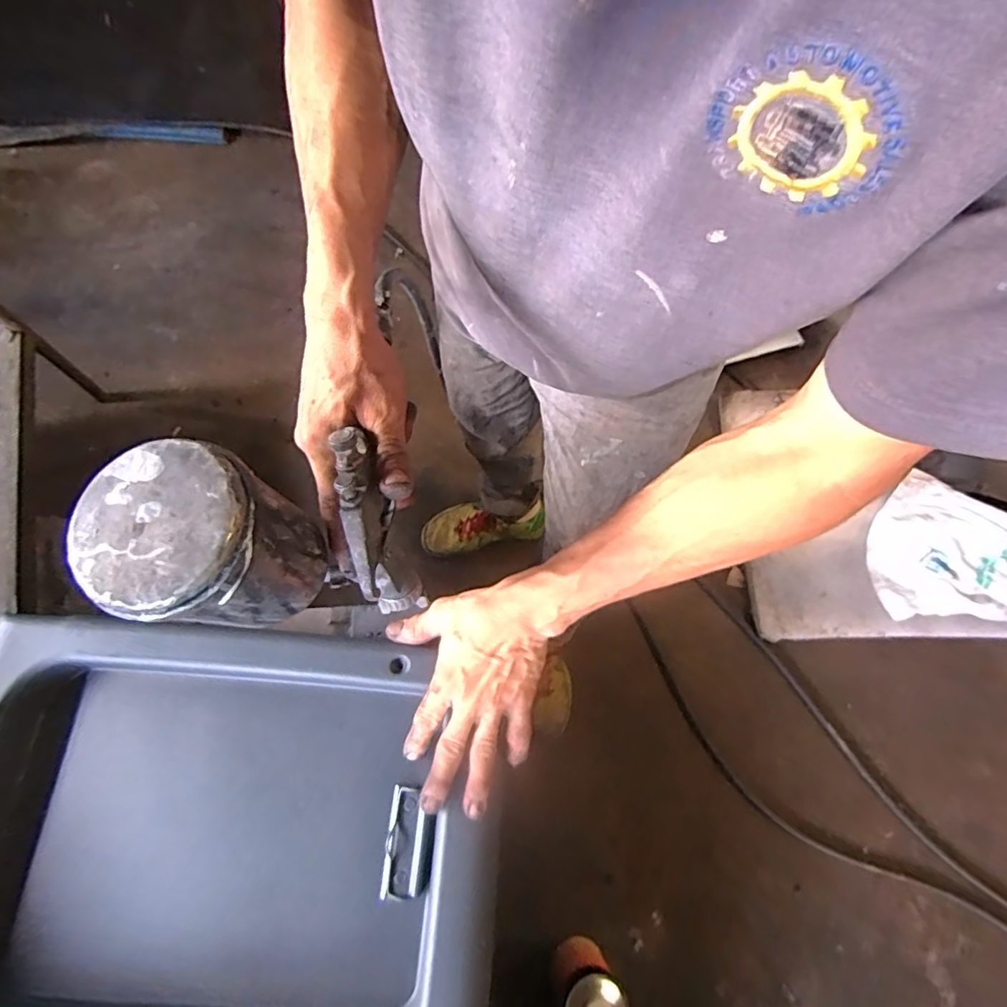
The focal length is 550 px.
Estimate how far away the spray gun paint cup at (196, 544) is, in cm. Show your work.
Opposite edges: (65, 542), (326, 542)
True size ≈ 12.6 cm
Size in pixels = 326 - 65 = 261 px
Distance = focal length × true size / size in pixels = 550 × 12.6 / 261 = 26.6 cm
